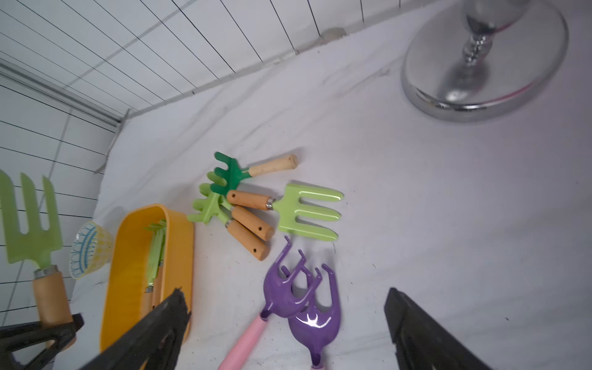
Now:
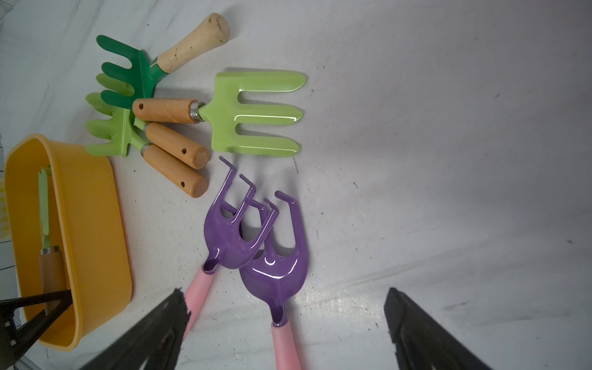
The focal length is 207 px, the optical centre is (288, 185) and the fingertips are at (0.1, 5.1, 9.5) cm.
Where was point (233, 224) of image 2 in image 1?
[286, 283]
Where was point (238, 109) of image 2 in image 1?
[298, 206]
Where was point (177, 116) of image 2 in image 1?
[257, 205]
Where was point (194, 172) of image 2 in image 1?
[262, 243]
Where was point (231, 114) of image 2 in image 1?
[293, 209]
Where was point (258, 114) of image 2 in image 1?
[311, 211]
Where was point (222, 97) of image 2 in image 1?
[288, 198]
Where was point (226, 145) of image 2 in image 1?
[288, 228]
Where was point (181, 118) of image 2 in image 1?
[259, 206]
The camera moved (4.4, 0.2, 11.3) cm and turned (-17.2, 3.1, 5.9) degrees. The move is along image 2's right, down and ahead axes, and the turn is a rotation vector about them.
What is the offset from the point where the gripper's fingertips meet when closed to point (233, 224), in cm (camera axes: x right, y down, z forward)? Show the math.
Match in image 1: (286, 283)
Lens distortion: small
With the camera's turn undone = (286, 283) rotated by (17.2, -3.1, -5.9) degrees = (282, 215)
Shift in x = 282 - 233 = 49 px
Pixels from centre = 282 - 288 = -6 px
Depth = (focal length × move right - pixels from centre × move ahead) / shift = (207 × 4.4 - (-6) × 11.3) / 49 = (910.8 - (-67.8)) / 49 = 978.6 / 49 = 20.0 cm
Right of the camera ≈ -5.3 cm
Down from the camera ≈ 3.5 cm
Offset = (right, down, depth) - fingertips = (-5.3, 3.5, 20.0) - (0.1, 5.1, 9.5) = (-5.4, -1.6, 10.5) cm
Would closing now pinch that exact spot? no
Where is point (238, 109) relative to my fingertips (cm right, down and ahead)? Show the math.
Match in image 1: (298, 206)
Lens distortion: small
With the camera's turn undone = (298, 206) rotated by (17.2, -3.1, -5.9) degrees = (286, 143)
Shift in x = 286 - 238 = 48 px
Pixels from centre = 286 - 288 = -2 px
Depth = (focal length × move right - pixels from centre × move ahead) / shift = (207 × 4.4 - (-2) × 11.3) / 48 = (910.8 - (-22.6)) / 48 = 933.4 / 48 = 19.4 cm
Right of the camera ≈ -4.6 cm
Down from the camera ≈ -6.6 cm
Offset = (right, down, depth) - fingertips = (-4.6, -6.6, 19.4) - (0.1, 5.1, 9.5) = (-4.7, -11.7, 9.9) cm
Would closing now pinch that exact spot? no
